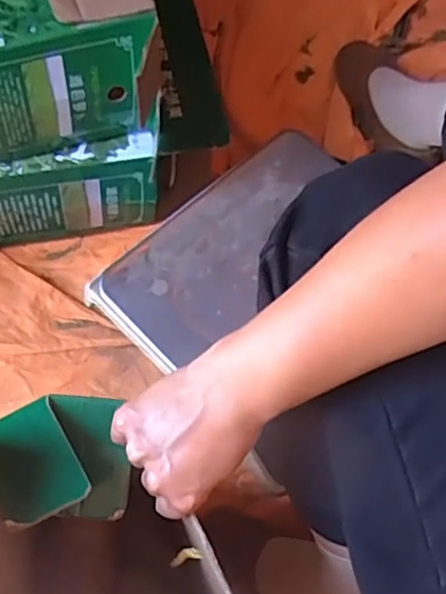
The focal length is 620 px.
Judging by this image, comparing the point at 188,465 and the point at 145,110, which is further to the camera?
the point at 145,110

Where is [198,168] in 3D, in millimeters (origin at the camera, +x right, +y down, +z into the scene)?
(-37, -162, 857)

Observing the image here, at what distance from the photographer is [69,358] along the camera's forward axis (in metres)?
0.738

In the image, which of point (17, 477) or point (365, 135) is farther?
point (365, 135)

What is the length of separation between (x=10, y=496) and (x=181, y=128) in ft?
1.621

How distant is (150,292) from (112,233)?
174mm

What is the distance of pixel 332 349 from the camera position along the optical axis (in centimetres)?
32.7

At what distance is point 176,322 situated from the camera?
2.218 feet

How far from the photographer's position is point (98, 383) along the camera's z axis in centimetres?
73.4

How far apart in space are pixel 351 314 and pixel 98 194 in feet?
1.663

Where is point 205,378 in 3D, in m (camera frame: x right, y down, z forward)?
(-0.011, 0.049, 0.366)

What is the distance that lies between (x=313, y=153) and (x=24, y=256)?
381 millimetres

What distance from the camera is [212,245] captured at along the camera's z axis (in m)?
0.730

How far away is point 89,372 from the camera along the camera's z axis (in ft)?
2.419

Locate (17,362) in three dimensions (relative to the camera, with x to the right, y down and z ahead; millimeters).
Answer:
(-251, 80, 728)

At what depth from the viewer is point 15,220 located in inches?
29.85

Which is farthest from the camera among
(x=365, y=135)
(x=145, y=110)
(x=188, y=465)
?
(x=365, y=135)

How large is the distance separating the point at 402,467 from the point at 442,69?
2.799 feet

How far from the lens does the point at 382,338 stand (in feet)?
1.047

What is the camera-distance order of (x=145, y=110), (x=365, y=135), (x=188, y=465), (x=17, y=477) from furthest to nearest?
(x=365, y=135) → (x=145, y=110) → (x=17, y=477) → (x=188, y=465)

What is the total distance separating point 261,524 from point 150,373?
0.742 feet

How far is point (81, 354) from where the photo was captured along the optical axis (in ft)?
2.432
